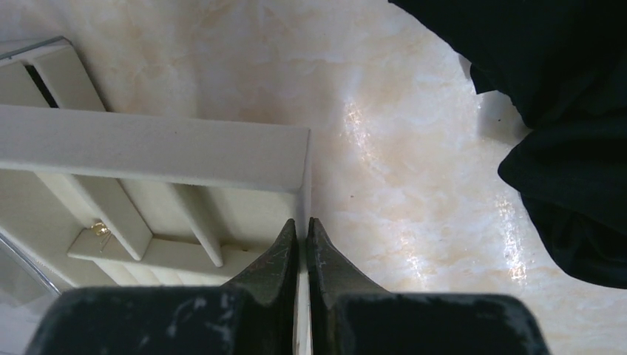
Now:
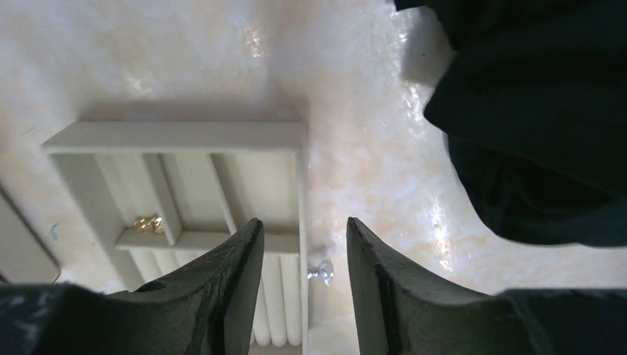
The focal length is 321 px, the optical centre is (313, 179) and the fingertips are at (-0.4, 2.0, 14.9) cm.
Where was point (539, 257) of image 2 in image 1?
[616, 292]
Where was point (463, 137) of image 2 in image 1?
[531, 195]
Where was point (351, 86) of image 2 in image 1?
[433, 144]
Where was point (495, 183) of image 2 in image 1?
[565, 228]
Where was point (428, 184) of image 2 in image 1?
[500, 221]
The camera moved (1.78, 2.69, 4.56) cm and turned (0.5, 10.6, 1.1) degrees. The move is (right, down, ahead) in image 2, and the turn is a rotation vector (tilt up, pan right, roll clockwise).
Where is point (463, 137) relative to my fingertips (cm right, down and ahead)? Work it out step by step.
Same point in image 1: (531, 195)
Lens distortion: small
Corrected for the turn = (531, 195) rotated by (-0.5, -10.6, -1.1) degrees = (453, 193)
Shift in y = 193 - 137 = 56 px
Pixels from centre = 193 - 179 = 14 px
Depth = (focal length * move down - pixels from centre * move ahead) / shift = (321 * 2.69 - 14 * 4.56) / 56 = (863.49 - 63.84) / 56 = 799.65 / 56 = 14.3 cm
Right of the camera = (x - centre x) * depth / focal length = (463 - 313) * 14.3 / 321 = 6.7 cm
Down from the camera = (y - centre y) * depth / focal length = (137 - 179) * 14.3 / 321 = -1.9 cm
Offset = (right, down, depth) - fingertips = (6.7, -1.9, 14.3) - (-0.4, 2.0, 14.9) = (7.1, -3.9, -0.6) cm
If I closed now, would that point be between the fingertips? no
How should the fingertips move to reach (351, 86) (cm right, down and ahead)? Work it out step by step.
Same point in image 1: (433, 144)
Lens distortion: small
Corrected for the turn = (433, 144) rotated by (-0.5, -10.6, -1.1) degrees = (368, 147)
Shift in y = 147 - 86 = 61 px
Pixels from centre = 147 - 179 = -32 px
Depth = (focal length * move down - pixels from centre * move ahead) / shift = (321 * 2.69 - (-32) * 4.56) / 61 = (863.49 - (-145.92)) / 61 = 1009.41 / 61 = 16.5 cm
Right of the camera = (x - centre x) * depth / focal length = (351 - 313) * 16.5 / 321 = 2.0 cm
Down from the camera = (y - centre y) * depth / focal length = (86 - 179) * 16.5 / 321 = -4.8 cm
Offset = (right, down, depth) - fingertips = (2.0, -4.8, 16.5) - (-0.4, 2.0, 14.9) = (2.4, -6.8, 1.6) cm
If I closed now, would that point be between the fingertips? no
